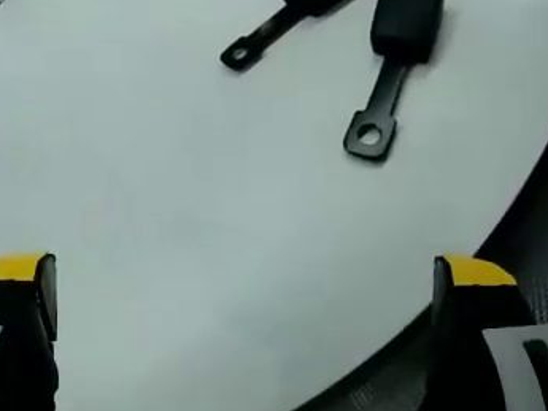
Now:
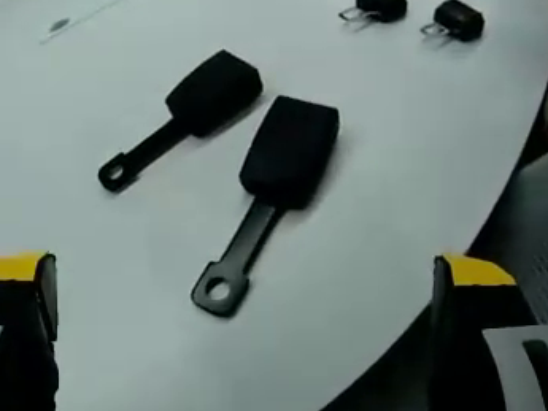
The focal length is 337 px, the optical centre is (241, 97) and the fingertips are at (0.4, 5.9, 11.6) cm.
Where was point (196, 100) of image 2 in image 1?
out of view
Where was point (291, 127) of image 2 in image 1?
out of view
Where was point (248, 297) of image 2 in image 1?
[398, 140]
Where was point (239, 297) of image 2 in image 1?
[390, 140]
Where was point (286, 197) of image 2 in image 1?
[414, 53]
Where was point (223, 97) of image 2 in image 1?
out of view
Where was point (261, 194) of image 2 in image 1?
[389, 53]
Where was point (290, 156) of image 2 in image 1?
[412, 15]
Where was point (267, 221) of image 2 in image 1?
[401, 73]
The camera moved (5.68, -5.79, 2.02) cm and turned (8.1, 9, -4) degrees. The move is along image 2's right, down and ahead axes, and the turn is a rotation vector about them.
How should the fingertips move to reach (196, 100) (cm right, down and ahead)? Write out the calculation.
Same point in image 1: out of view, so can't triangulate
Estimated depth ≈ 26.6 cm
Right of the camera = (x − centre x) × depth ÷ focal length = (196 − 241) × 26.6 ÷ 337 = -3.6 cm
Down from the camera = (y − centre y) × depth ÷ focal length = (100 − 97) × 26.6 ÷ 337 = 0.2 cm
From the fingertips = (right, down, depth) − fingertips = (-3.6, 0.2, 26.6) − (0.4, 5.9, 11.6) = (-4.0, -5.7, 15.0) cm
Between the fingers? no
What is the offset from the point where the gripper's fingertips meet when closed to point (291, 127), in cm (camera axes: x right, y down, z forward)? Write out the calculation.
Same point in image 1: out of view, so can't triangulate
Estimated depth ≈ 22.4 cm
Right of the camera = (x − centre x) × depth ÷ focal length = (291 − 241) × 22.4 ÷ 337 = 3.3 cm
Down from the camera = (y − centre y) × depth ÷ focal length = (127 − 97) × 22.4 ÷ 337 = 2.0 cm
From the fingertips = (right, down, depth) − fingertips = (3.3, 2.0, 22.4) − (0.4, 5.9, 11.6) = (2.9, -3.9, 10.8) cm
Between the fingers? no
